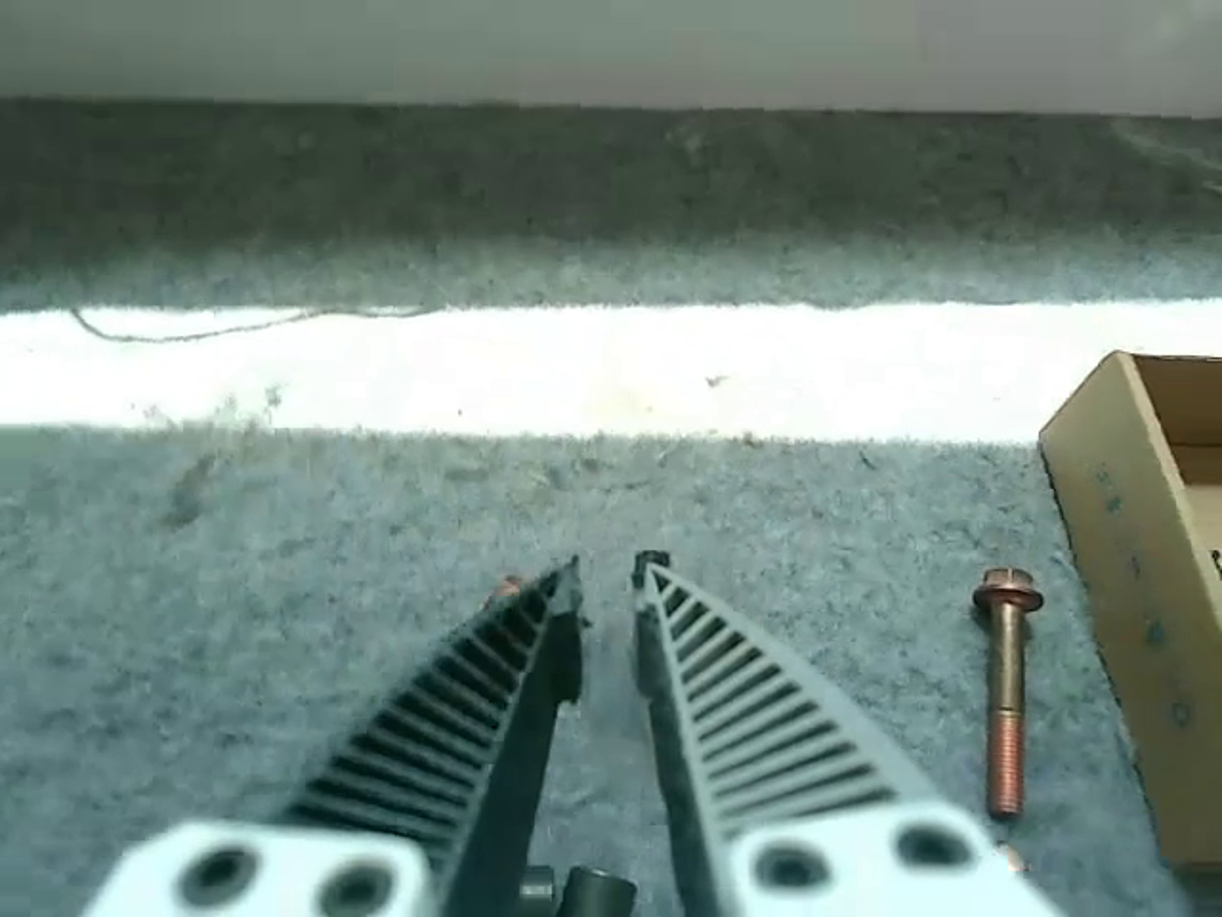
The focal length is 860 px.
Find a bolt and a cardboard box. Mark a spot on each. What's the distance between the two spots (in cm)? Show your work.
Bolt: at (1007, 593), depth: about 27.6 cm
Cardboard box: at (1131, 447), depth: about 26.4 cm
Gap across the image: about 5.6 cm
Depth gap = 27.6 - 26.4 = 1.2 cm
Distance = sqrt(gap across the image^2 + depth gap^2) = sqrt(5.6^2 + 1.2^2) = 5.7 cm
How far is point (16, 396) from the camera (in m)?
0.296
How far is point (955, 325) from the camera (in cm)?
37.2
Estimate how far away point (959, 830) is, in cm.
7.7
